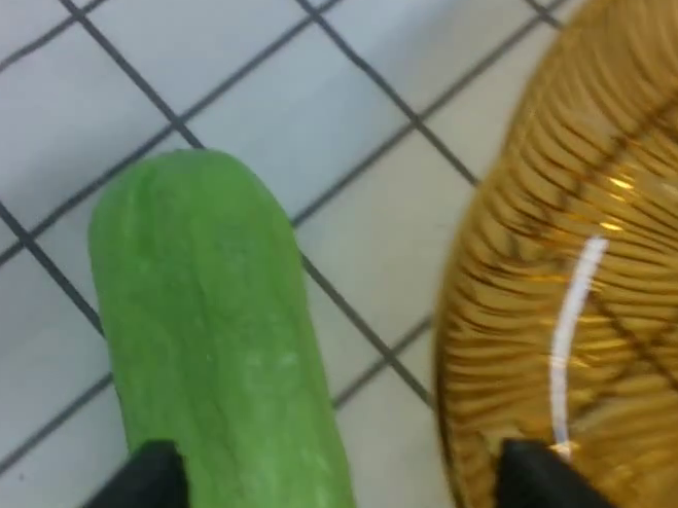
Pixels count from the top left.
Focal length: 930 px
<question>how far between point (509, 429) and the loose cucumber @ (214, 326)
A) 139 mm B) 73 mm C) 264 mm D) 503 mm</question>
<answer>B</answer>
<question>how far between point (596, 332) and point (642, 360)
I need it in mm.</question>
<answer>13 mm</answer>
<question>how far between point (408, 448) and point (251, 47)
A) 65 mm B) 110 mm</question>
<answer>B</answer>
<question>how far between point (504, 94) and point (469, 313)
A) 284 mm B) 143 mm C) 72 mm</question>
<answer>C</answer>
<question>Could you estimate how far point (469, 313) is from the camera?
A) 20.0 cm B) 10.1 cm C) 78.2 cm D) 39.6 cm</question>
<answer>A</answer>
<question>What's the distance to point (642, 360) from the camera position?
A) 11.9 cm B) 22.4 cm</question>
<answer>B</answer>
